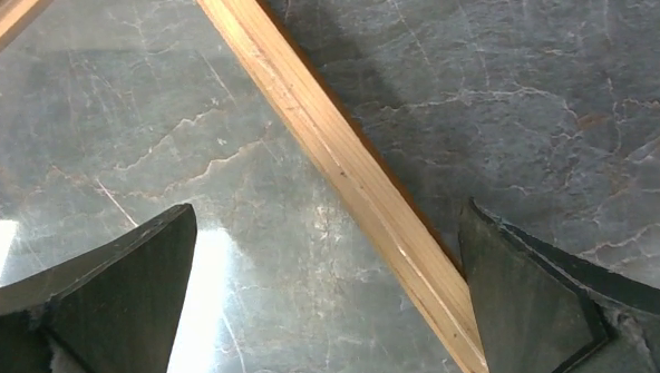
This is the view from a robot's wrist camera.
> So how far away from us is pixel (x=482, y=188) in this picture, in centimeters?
around 16.1 centimeters
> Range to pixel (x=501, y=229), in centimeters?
around 11.6 centimeters
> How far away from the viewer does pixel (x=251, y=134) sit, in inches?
around 7.6 inches
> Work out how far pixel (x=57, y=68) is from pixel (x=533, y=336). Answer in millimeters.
around 234 millimeters
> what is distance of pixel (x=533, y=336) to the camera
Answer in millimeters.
around 97 millimeters
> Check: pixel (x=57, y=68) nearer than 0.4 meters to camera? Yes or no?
yes
